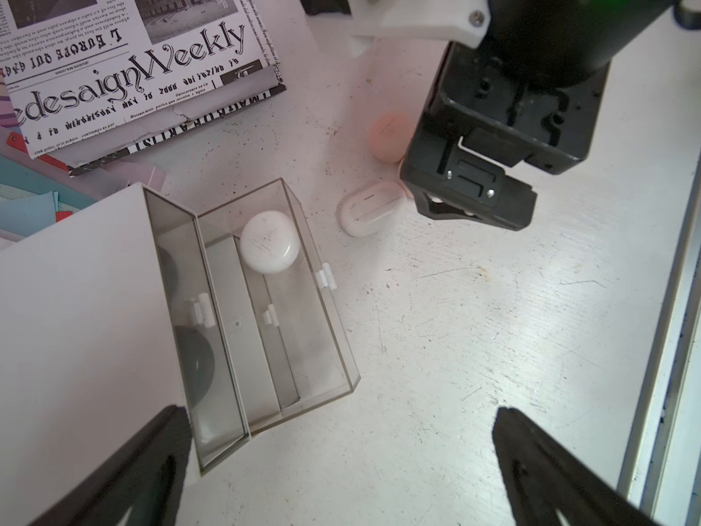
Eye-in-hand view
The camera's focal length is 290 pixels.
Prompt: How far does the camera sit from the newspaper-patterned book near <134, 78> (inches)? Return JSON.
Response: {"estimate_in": 11.6}

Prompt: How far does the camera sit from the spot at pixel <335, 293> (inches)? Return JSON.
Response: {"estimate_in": 11.5}

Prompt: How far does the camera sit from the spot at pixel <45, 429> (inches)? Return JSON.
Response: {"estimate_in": 6.2}

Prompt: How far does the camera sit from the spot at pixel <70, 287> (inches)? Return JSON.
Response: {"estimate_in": 6.7}

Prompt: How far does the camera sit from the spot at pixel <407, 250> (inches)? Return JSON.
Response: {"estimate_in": 11.3}

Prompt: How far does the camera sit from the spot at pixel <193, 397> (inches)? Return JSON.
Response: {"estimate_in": 6.0}

